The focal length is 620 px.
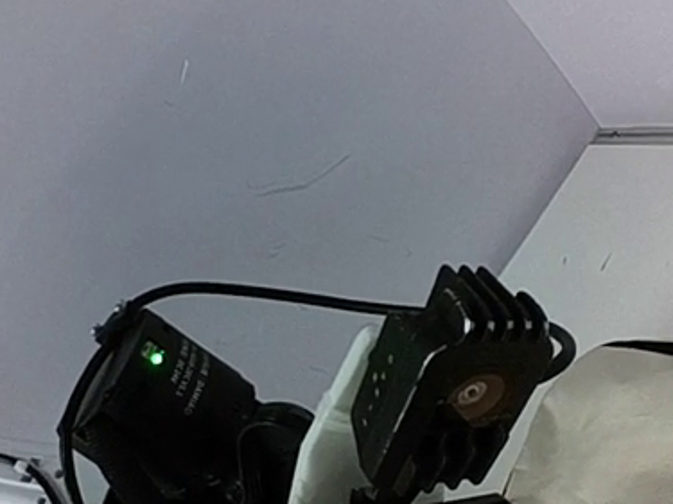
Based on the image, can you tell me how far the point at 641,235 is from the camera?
0.63 metres

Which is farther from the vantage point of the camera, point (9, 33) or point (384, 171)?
point (384, 171)

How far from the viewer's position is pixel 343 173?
0.71 metres

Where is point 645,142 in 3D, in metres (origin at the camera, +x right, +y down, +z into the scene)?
(0.403, -0.146, 0.734)

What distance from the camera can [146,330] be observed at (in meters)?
0.21

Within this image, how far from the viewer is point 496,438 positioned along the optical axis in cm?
14.0

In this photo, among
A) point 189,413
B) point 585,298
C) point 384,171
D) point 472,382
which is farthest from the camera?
point 384,171

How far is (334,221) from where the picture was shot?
71.4 centimetres

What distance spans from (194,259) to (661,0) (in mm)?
586

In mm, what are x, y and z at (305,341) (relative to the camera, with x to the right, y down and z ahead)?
(-36, 105, 717)

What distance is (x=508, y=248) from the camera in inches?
32.32

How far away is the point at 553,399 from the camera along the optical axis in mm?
412

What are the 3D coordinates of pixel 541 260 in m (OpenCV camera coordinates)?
(0.254, 0.010, 0.742)

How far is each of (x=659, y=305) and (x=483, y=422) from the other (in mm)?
503

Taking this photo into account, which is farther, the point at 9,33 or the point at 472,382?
the point at 9,33

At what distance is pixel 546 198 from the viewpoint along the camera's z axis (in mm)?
836

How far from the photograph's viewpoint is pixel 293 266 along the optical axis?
70.1 centimetres

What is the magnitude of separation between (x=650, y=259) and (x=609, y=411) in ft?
0.99

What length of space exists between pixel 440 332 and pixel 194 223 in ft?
1.83

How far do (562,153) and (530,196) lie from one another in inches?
3.46

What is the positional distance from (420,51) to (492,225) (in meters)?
0.25

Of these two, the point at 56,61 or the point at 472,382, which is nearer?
the point at 472,382

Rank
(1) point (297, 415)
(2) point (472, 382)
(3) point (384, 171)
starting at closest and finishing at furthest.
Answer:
(2) point (472, 382), (1) point (297, 415), (3) point (384, 171)
